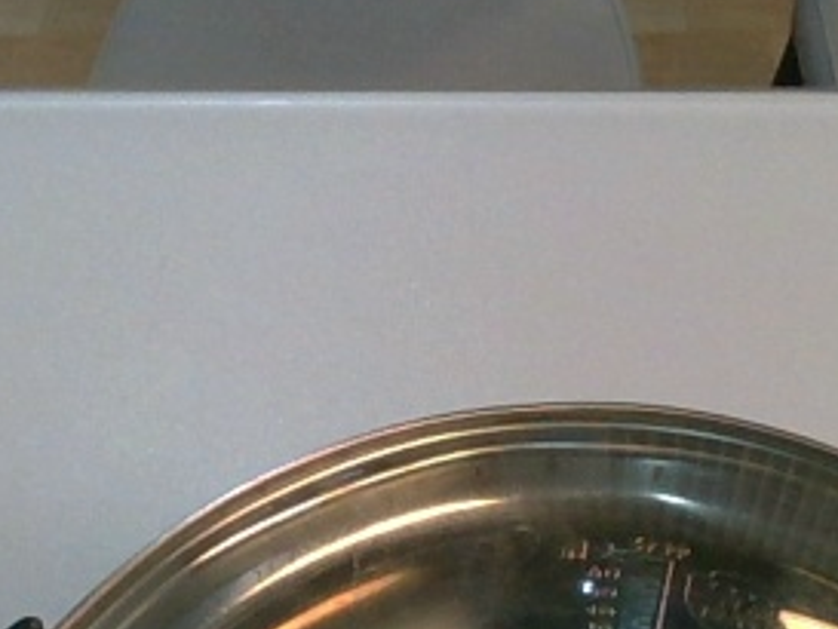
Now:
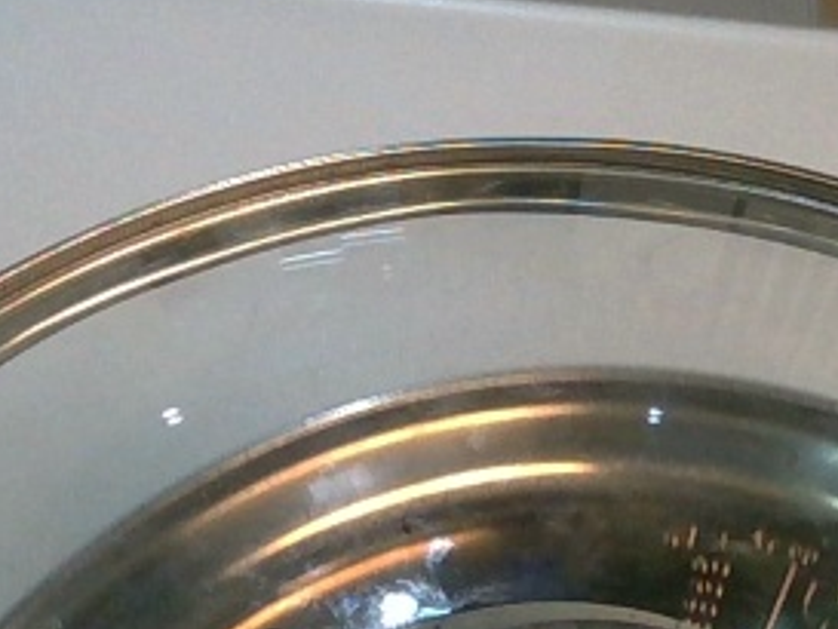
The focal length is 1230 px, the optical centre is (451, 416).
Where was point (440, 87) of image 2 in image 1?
[304, 178]
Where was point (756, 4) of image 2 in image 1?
[580, 58]
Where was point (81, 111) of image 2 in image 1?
out of view
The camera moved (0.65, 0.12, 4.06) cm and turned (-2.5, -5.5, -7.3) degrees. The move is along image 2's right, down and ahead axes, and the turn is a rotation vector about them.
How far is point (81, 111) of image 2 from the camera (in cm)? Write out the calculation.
Same point in image 1: out of view, so can't triangulate
Estimated depth ~ 49.2 cm
